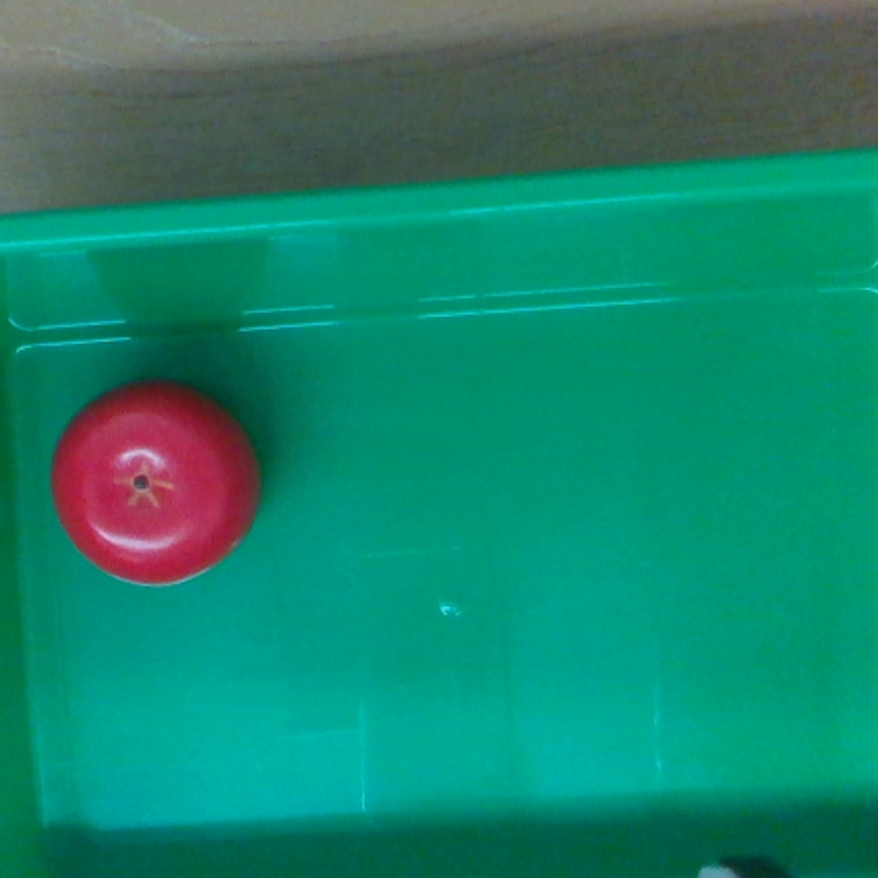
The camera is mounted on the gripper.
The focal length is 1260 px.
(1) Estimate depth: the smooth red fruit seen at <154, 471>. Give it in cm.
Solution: 43.5
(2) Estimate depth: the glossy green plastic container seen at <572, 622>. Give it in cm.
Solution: 49.5
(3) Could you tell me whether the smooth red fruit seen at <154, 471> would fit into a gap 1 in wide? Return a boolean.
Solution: False
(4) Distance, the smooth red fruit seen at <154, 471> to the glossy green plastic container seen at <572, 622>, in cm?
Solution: 17.9
